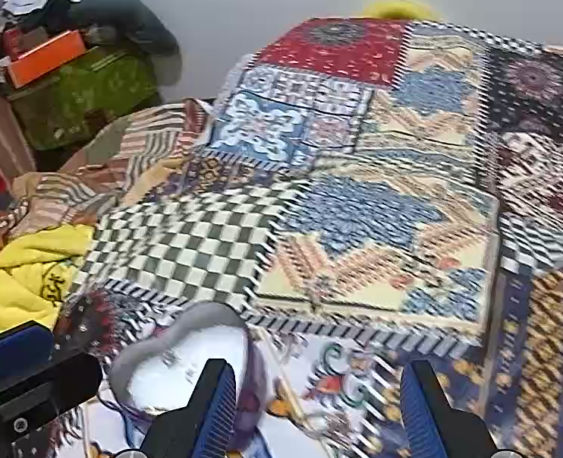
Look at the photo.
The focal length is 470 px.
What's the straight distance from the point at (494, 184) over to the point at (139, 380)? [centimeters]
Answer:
44.5cm
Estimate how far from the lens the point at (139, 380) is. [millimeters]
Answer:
291mm
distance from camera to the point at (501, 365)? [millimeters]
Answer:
253mm
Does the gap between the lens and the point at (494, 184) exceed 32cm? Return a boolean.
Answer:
true
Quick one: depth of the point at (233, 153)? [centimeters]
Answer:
63.4cm
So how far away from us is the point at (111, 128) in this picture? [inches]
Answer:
48.6in
